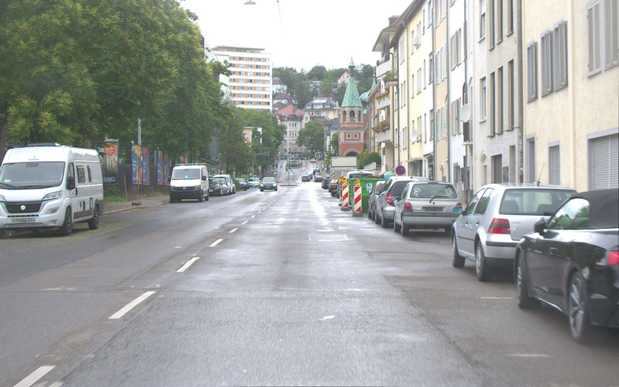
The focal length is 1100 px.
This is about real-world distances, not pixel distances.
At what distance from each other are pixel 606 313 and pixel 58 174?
1003 inches

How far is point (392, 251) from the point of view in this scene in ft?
71.5

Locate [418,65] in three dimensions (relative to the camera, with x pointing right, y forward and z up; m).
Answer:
(7.65, 76.20, 8.51)

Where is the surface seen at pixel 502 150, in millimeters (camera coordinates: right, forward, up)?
(7290, 41309, 1453)

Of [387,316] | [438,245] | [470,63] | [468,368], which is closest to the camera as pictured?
[468,368]

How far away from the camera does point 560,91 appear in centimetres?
3243

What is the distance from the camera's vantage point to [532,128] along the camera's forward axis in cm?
3626

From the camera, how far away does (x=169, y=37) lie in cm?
3961

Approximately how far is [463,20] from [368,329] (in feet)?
150

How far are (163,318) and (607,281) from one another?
15.6 ft

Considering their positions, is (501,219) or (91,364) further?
(501,219)

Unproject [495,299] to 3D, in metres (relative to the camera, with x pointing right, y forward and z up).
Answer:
(2.34, 13.76, -1.35)

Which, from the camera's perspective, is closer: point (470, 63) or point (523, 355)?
point (523, 355)

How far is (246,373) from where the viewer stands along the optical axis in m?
8.47

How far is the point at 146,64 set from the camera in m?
42.5

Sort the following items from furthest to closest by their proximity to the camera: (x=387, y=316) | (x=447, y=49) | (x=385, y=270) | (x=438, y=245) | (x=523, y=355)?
(x=447, y=49) → (x=438, y=245) → (x=385, y=270) → (x=387, y=316) → (x=523, y=355)

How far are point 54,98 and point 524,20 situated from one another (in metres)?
16.9

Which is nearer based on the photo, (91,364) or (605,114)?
(91,364)

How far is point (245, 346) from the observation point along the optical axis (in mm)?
9747

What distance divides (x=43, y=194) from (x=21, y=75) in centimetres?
885

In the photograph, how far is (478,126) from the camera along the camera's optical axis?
163 feet

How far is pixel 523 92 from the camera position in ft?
121

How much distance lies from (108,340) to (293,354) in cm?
190
